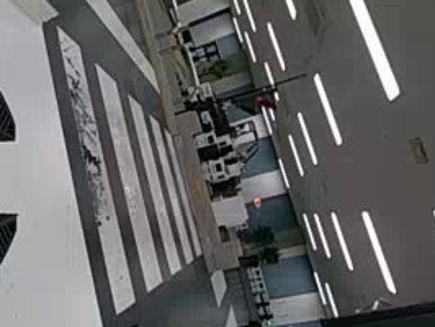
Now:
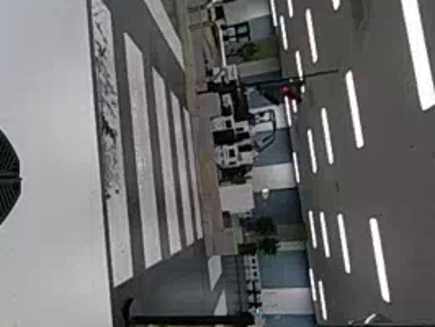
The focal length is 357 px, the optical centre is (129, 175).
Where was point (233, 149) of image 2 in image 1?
[219, 164]
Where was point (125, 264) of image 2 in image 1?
[125, 289]
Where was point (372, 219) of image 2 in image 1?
[364, 213]
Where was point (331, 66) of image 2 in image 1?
[299, 71]
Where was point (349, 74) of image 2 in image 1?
[316, 76]
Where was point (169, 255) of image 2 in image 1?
[170, 276]
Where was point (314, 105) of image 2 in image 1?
[290, 110]
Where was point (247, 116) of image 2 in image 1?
[228, 130]
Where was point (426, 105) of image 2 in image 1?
[391, 96]
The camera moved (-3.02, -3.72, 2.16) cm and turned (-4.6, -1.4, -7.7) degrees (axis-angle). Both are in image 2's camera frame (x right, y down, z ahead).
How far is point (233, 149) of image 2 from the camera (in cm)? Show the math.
In image 1: (219, 164)
Lens distortion: small
With the camera's turn undone = (219, 164) rotated by (4.6, 1.4, 7.7) degrees = (231, 148)
Shift in x = 231 - 233 = -2 px, too small to triangulate
Depth ≈ 899.0 cm
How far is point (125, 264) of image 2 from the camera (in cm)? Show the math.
In image 1: (125, 289)
Lens distortion: small
With the camera's turn undone = (125, 289) rotated by (4.6, 1.4, 7.7) degrees = (121, 257)
Shift in y = 257 - 264 = -7 px, too small to triangulate
Depth ≈ 272.3 cm
